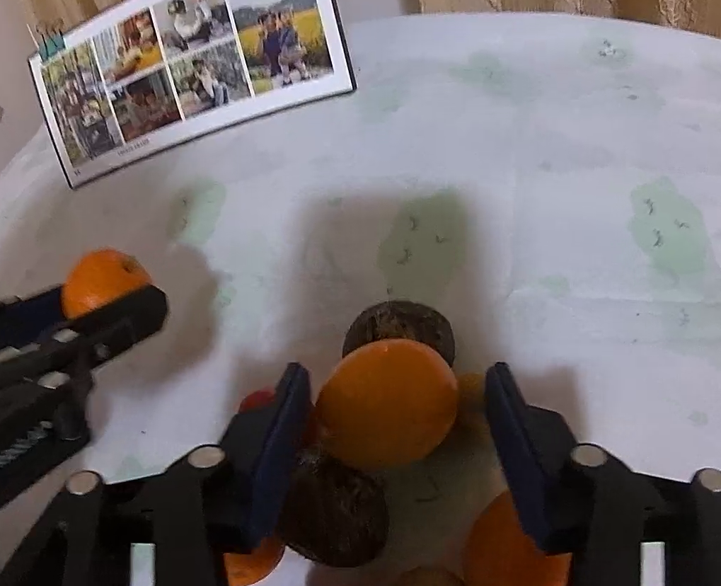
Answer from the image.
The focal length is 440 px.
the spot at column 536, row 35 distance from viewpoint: 307 mm.
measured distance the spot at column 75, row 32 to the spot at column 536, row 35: 413 mm.
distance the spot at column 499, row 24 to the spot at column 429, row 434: 357 mm.
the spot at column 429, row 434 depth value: 113 mm.
